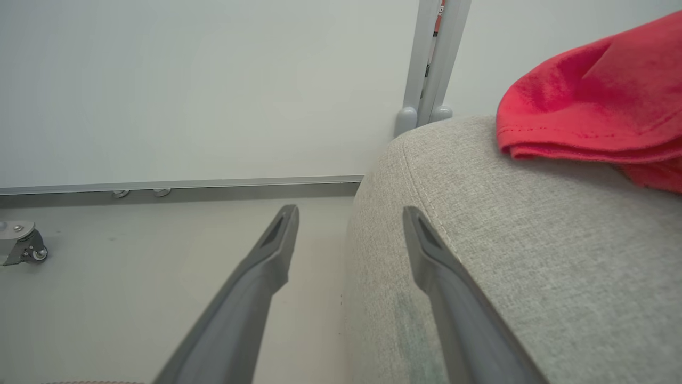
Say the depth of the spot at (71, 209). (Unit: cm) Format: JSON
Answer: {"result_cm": 63.2}
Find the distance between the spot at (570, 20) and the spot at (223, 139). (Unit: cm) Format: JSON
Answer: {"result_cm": 66.9}
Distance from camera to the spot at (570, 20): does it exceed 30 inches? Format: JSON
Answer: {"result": false}
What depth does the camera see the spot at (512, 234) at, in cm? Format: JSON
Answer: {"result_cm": 12.7}
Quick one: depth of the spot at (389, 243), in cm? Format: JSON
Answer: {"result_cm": 17.8}
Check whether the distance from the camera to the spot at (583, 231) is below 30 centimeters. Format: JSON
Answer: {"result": true}
